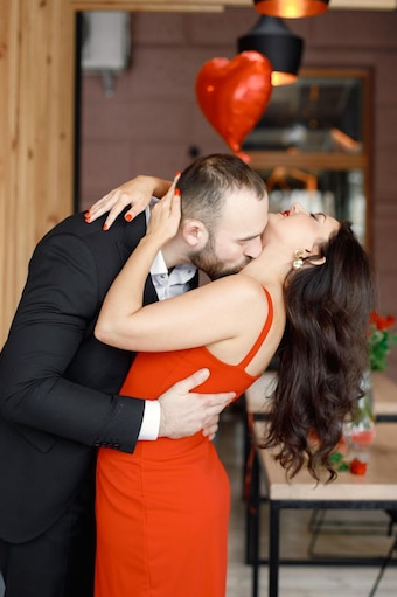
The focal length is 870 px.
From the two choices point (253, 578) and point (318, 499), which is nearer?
point (318, 499)

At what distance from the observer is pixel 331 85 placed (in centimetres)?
864

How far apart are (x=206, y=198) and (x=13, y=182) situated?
1.81 metres

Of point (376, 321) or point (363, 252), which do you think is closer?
point (363, 252)

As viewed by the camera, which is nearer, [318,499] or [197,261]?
[197,261]

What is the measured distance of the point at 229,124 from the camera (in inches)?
167

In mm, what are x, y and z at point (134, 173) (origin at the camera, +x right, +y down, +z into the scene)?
(-622, -1221, 8548)

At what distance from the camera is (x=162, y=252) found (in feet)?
6.66

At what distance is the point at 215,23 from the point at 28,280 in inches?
274

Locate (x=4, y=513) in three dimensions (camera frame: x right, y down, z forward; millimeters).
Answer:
(-460, 509, 2062)

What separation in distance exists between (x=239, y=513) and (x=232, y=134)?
2248 millimetres

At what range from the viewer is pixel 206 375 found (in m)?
1.96

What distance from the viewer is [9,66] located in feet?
11.3

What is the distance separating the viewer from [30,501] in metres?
2.06

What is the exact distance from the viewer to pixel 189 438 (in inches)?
79.9

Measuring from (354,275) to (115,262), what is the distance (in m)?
0.58

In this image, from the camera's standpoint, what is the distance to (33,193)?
3.74 meters

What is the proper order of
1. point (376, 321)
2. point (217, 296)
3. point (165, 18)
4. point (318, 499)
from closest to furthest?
point (217, 296)
point (318, 499)
point (376, 321)
point (165, 18)

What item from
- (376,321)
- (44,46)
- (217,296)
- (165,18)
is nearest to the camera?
(217,296)

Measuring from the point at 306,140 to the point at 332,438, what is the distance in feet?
22.3

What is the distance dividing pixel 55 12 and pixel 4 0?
2.49 ft

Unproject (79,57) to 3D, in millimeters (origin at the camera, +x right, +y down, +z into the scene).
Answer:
(-655, -1329, 4850)

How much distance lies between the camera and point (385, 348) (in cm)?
338
